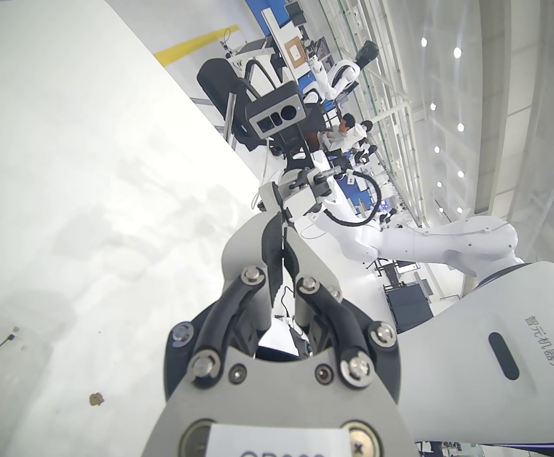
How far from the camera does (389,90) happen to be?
487.4 cm

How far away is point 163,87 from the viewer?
423mm

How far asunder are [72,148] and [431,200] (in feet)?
24.051

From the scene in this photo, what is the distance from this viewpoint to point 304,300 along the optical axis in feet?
0.273

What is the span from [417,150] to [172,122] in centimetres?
636.7

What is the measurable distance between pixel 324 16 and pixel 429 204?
5517mm

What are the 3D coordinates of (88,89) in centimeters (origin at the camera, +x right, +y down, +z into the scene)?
(-28.2, -20.1, 27.7)

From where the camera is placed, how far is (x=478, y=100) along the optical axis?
3.505 meters

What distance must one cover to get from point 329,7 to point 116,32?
240.01 inches

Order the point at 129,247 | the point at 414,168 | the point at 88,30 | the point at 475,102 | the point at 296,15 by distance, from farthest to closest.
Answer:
the point at 414,168 > the point at 475,102 > the point at 296,15 > the point at 88,30 > the point at 129,247

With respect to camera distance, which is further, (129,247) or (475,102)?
(475,102)

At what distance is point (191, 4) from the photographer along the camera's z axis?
227.7 centimetres

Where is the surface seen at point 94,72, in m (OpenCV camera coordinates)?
(-0.290, -0.240, 0.292)

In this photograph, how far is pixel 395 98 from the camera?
16.056 ft

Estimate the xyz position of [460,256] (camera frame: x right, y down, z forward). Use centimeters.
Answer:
(42.4, 6.8, 47.5)

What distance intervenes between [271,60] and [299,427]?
2.408m

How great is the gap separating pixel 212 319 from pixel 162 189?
331mm

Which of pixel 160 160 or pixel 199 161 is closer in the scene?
pixel 160 160

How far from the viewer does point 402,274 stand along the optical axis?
5.560 m

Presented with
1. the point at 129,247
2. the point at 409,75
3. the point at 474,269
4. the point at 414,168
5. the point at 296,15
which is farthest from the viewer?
the point at 414,168

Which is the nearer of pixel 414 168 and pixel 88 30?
pixel 88 30

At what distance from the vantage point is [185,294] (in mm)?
307

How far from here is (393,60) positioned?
448.2cm
